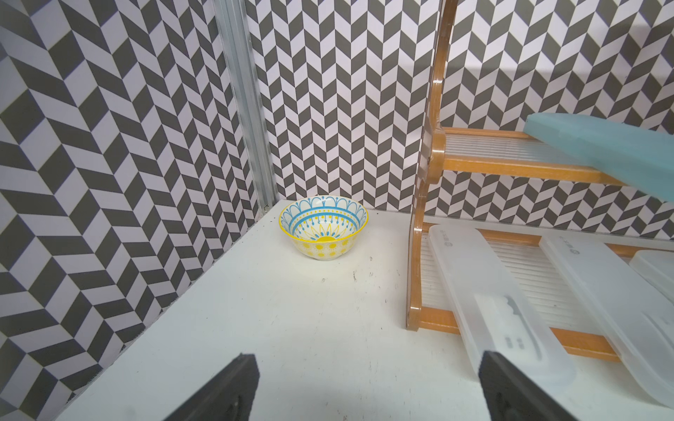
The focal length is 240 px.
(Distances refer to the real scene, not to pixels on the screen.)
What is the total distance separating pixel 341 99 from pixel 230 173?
23.6 cm

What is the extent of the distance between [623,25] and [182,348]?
657mm

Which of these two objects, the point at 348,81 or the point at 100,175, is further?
the point at 348,81

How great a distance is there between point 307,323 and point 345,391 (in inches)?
3.00

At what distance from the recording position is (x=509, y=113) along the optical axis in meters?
0.383

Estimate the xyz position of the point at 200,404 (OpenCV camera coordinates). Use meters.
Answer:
(-0.045, 0.048, 0.067)

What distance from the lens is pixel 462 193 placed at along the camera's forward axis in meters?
0.468

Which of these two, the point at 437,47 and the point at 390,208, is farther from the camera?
the point at 390,208

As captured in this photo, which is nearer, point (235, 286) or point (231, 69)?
point (235, 286)

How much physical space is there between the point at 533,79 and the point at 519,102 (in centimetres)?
3.1

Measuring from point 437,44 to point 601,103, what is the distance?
31.2cm

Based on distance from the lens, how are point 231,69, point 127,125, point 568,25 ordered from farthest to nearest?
point 231,69
point 568,25
point 127,125

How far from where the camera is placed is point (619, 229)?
45.8 centimetres

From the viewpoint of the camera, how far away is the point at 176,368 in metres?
0.220

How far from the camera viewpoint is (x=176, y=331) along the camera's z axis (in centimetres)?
25.1

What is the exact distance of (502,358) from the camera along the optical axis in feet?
0.287

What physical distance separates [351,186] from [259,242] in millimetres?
215

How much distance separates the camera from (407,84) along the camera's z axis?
0.390m

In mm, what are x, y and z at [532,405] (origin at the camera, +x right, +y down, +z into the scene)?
(51, 49, 68)

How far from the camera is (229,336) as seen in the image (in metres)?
0.245

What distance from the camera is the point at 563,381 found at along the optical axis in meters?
0.200

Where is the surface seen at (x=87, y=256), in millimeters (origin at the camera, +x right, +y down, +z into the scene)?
(-272, 30, 238)

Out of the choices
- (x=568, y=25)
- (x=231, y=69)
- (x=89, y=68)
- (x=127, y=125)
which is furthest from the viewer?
(x=231, y=69)
